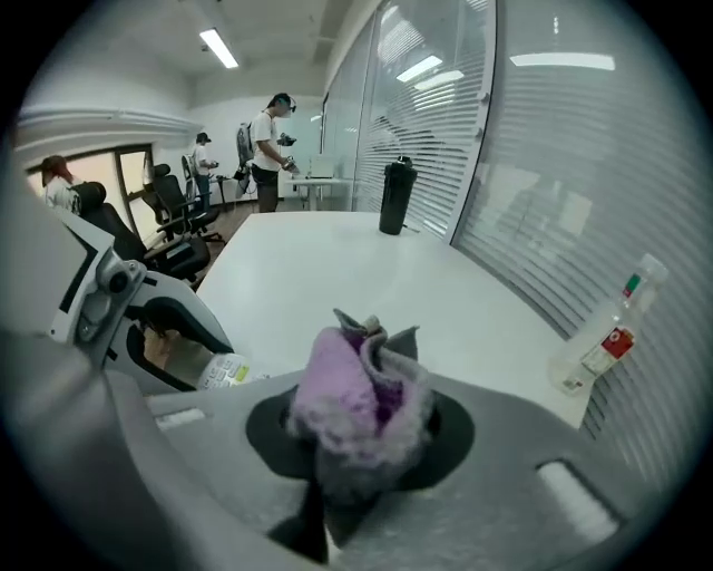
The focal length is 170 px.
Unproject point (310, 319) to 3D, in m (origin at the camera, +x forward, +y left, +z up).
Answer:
(0.203, 0.061, -0.048)

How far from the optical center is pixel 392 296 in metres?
0.254

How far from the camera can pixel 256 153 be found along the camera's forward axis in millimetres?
1249

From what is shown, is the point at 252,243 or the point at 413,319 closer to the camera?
the point at 413,319

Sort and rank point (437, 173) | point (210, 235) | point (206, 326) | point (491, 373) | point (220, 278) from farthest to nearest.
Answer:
point (210, 235) > point (437, 173) > point (220, 278) > point (491, 373) > point (206, 326)

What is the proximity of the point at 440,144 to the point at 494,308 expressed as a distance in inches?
20.14

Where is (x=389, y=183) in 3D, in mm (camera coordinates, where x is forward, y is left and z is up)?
(393, -76, 249)

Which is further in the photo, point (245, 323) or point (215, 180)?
point (215, 180)

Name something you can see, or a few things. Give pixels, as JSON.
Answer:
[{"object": "purple cloth", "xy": [351, 390]}]

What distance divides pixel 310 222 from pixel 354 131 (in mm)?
1216

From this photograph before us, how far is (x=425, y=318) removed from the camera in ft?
0.728

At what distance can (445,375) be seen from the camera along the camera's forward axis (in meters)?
0.157

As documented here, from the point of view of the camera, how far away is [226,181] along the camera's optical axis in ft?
8.230

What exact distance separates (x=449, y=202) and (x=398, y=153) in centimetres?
40.7

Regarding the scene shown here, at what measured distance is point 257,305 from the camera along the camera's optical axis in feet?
0.681

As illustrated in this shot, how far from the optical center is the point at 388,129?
2.223 feet

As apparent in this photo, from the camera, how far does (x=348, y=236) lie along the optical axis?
41.7 cm

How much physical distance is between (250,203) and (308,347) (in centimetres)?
407.7
